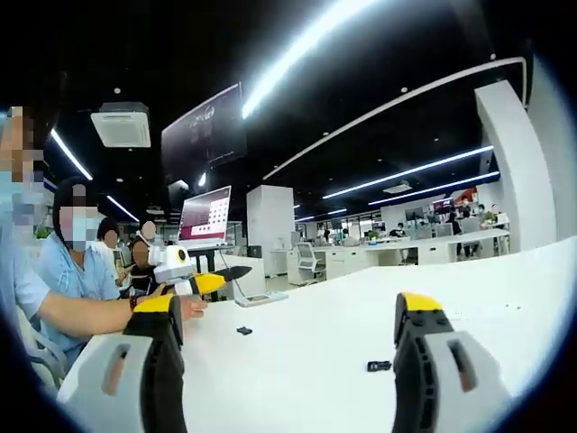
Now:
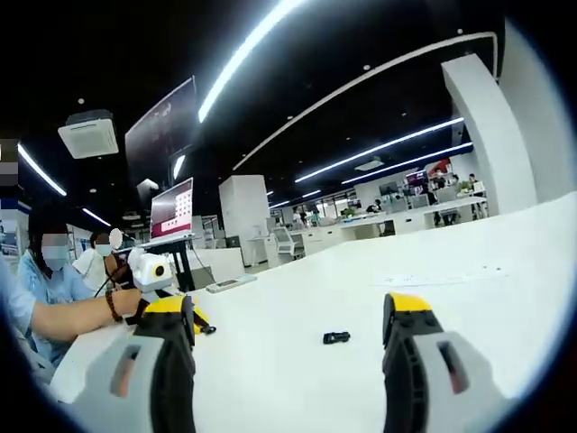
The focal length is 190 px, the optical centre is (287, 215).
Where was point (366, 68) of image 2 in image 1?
[403, 90]
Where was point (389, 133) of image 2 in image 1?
[419, 158]
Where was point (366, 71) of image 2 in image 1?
[403, 93]
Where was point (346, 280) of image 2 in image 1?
[379, 309]
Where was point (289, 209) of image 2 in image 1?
[314, 225]
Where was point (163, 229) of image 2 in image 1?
[193, 233]
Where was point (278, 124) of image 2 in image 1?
[312, 138]
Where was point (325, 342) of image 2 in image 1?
[368, 370]
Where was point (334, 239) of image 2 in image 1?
[358, 261]
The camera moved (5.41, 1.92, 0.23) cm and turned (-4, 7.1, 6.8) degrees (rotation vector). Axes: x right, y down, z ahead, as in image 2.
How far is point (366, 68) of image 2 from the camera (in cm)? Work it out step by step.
Match in image 1: (403, 90)
Lens distortion: too large to triangulate
Estimated depth ≈ 184.3 cm
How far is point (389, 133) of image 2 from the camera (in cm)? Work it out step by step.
Match in image 1: (419, 158)
Lens distortion: too large to triangulate
Estimated depth ≈ 393.3 cm
